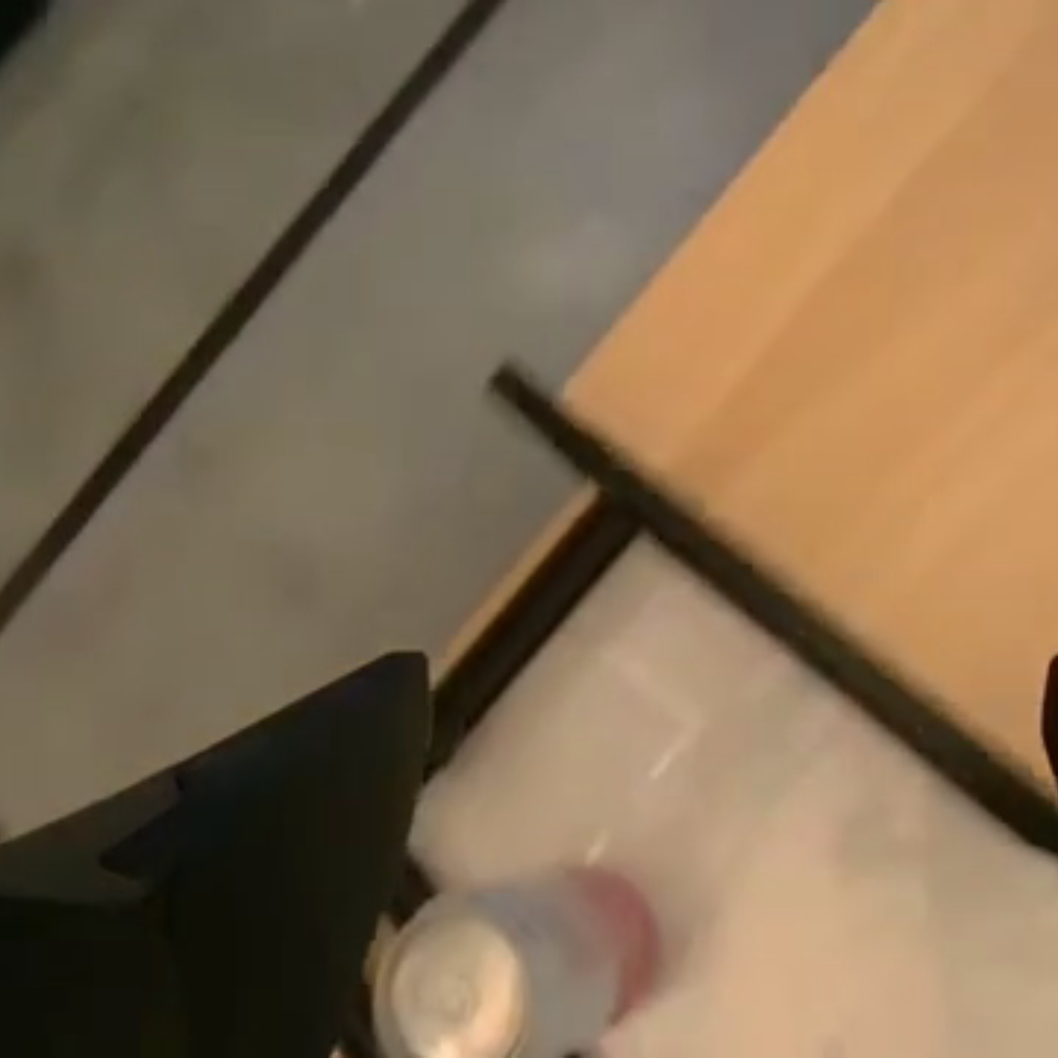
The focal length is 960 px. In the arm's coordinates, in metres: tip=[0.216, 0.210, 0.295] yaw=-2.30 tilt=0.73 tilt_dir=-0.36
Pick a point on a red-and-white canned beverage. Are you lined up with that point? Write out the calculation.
Red-and-white canned beverage: at (515, 971)
Going straight down, the gripper lands at: (881, 813)
Gap right in the image ≈ -0.108 m
Gap up in the image ≈ -0.051 m
Image right, in the arm's axes = (cos(yaw), sin(yaw)) = (cos(-2.30), sin(-2.30)) = (-0.666, -0.746)
Image up, in the arm's axes = (-sin(yaw), cos(yaw)) = (0.746, -0.666)
Move = gap right * image right + gap up * image up = -0.108 * (-0.666, -0.746) + (-0.051) * (0.746, -0.666) = (0.034, 0.115) m
New position = tip + move = (0.216, 0.210) + (0.034, 0.115) = (0.250, 0.325) m
Distance to move = sqrt(0.034^2 + 0.115^2) = 0.120 m
Lined up (within 0.02 m)? 0.120 >= 0.02, so no
